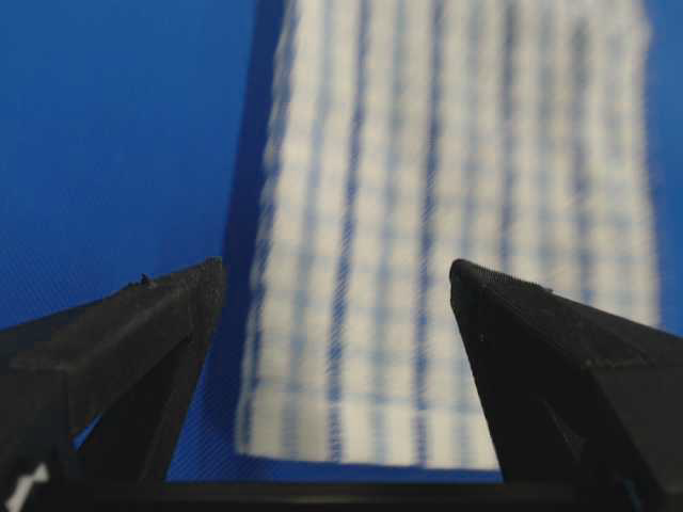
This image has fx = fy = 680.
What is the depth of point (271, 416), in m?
0.19
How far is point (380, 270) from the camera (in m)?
0.21
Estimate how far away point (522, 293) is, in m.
0.13
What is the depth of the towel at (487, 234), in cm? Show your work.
Real size ≈ 13.3 cm
Edge pixels: (258, 234), (651, 234)
Size in pixels = 651 − 258 = 393 px
Depth = focal length × real size ÷ size in pixels = 680 × 13.3 ÷ 393 = 23.0 cm
